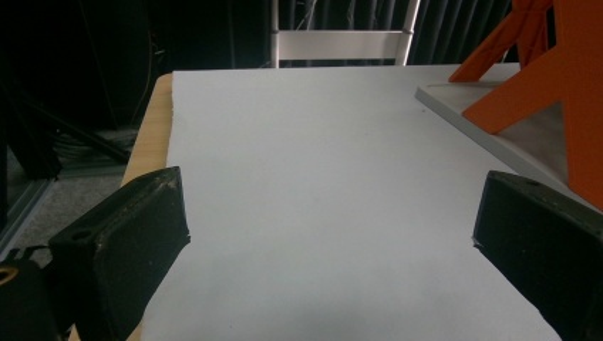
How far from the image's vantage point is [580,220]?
0.215 feet

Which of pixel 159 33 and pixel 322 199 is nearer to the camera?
pixel 322 199

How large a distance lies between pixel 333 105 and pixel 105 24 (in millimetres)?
1284

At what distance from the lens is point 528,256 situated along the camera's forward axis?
7.6cm

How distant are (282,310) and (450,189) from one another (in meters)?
0.142

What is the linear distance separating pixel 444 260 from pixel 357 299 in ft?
0.180

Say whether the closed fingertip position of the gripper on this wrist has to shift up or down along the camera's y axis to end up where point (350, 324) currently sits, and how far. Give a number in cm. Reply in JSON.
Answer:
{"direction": "down", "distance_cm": 5.9}

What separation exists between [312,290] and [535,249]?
0.096 m

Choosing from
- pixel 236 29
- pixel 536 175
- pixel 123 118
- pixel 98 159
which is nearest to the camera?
pixel 536 175

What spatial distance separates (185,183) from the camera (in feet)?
0.668

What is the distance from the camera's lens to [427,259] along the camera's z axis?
0.163 metres

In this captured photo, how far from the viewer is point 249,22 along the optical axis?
158.5 cm

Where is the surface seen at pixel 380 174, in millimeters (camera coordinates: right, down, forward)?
(57, 2, 223)

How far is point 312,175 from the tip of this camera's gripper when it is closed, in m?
0.104

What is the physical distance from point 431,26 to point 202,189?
6.994 feet

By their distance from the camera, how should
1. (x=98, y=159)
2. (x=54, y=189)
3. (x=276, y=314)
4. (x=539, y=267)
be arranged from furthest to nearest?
(x=98, y=159), (x=54, y=189), (x=276, y=314), (x=539, y=267)

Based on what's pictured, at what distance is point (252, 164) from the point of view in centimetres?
22.5

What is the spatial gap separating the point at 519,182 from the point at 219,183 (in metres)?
0.166

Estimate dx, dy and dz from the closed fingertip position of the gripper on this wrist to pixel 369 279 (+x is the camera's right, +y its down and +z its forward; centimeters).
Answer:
(2.4, 4.6, 3.8)

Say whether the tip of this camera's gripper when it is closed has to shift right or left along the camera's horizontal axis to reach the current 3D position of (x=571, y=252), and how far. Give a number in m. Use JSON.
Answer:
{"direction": "right", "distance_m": 0.048}

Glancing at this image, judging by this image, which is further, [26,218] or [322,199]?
[26,218]

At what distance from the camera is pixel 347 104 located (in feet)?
1.043

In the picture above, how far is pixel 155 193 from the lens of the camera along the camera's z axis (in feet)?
0.252

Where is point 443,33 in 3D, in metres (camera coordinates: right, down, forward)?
(0.893, -0.870, 1.938)

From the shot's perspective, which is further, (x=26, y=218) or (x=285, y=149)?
(x=26, y=218)

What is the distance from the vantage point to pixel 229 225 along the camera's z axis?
6.93 inches

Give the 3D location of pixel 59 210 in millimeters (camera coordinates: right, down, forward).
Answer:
(-836, 139, 1055)
